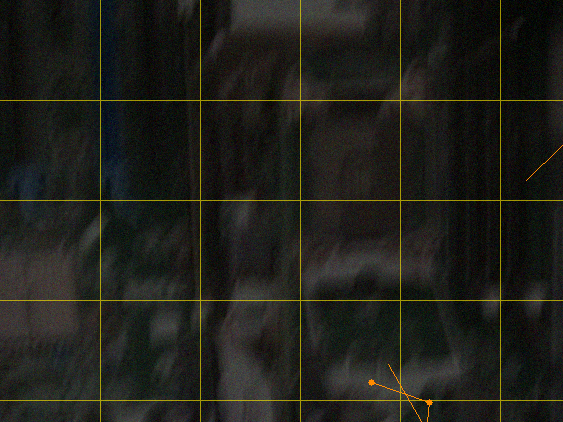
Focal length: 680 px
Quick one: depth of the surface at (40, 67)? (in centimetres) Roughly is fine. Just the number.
30
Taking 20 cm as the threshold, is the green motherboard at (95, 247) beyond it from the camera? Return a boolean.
true
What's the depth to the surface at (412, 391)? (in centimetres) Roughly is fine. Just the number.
29
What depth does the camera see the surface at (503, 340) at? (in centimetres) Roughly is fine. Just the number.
35
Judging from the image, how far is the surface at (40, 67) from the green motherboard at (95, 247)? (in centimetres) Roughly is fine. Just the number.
9
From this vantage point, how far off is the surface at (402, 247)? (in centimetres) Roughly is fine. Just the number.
33
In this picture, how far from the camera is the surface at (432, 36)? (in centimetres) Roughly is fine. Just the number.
32
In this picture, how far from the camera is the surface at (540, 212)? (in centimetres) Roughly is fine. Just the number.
34
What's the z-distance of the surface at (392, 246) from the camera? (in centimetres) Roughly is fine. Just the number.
33
